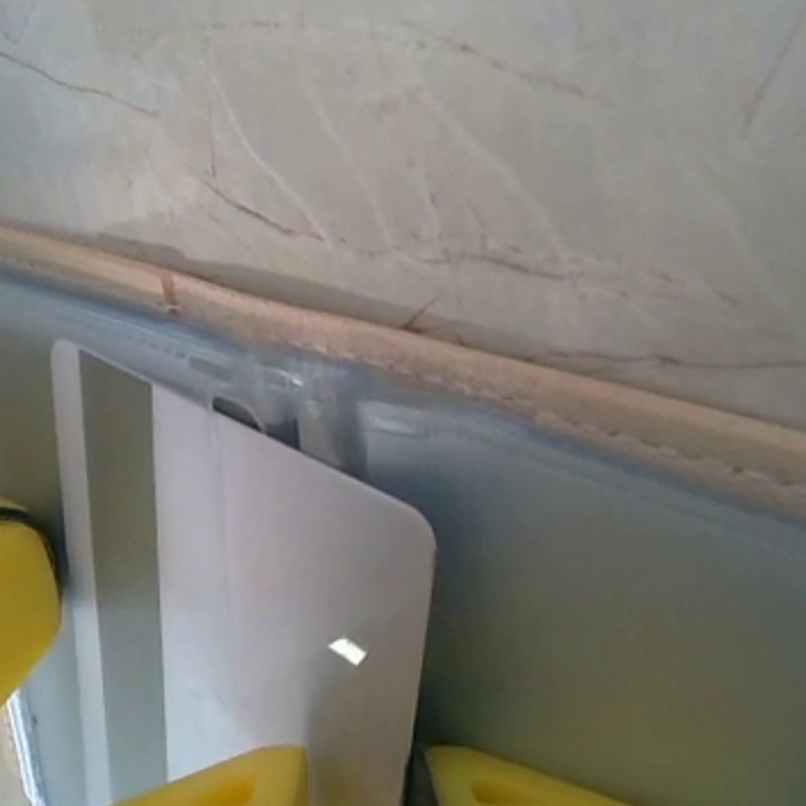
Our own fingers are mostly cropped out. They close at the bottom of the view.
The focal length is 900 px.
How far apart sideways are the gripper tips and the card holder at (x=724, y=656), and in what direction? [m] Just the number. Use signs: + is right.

0.027

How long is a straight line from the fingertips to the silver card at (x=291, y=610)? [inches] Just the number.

0.8

